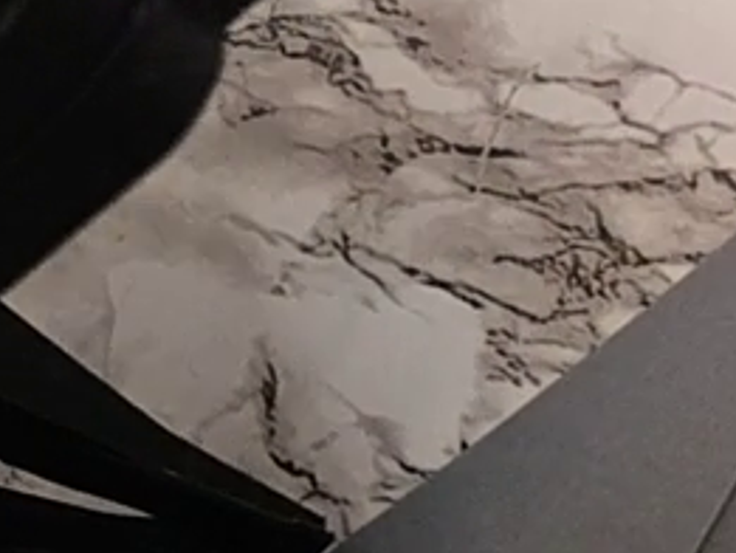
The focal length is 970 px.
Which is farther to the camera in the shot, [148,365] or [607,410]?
[148,365]

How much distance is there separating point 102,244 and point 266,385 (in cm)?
5.5

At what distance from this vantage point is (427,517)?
0.151 meters

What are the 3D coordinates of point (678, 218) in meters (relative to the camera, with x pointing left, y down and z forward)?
(-0.053, -0.010, 0.162)

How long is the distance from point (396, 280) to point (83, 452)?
2.86 inches

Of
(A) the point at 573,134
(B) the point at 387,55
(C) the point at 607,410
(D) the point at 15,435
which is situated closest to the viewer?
(D) the point at 15,435

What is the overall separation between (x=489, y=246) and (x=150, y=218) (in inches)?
2.88

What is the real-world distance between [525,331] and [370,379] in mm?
28

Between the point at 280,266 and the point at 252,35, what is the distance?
0.062 m

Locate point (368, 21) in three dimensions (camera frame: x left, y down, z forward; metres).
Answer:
(-0.001, -0.055, 0.205)

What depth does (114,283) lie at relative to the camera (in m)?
0.195

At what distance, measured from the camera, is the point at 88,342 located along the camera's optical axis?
0.625 ft

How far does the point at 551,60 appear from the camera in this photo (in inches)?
7.30

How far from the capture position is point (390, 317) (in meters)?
0.171

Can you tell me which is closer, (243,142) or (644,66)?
(644,66)

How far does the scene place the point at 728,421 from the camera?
0.466 feet

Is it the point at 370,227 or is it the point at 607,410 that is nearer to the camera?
the point at 607,410

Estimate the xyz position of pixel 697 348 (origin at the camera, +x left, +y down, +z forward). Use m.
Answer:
(-0.053, 0.011, 0.149)

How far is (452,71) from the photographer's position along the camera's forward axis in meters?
0.192

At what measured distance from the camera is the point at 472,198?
0.177 meters

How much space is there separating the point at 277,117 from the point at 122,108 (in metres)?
0.160

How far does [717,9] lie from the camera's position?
0.584 feet

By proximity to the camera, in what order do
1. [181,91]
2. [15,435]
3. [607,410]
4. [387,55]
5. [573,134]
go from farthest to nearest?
[387,55]
[573,134]
[607,410]
[15,435]
[181,91]
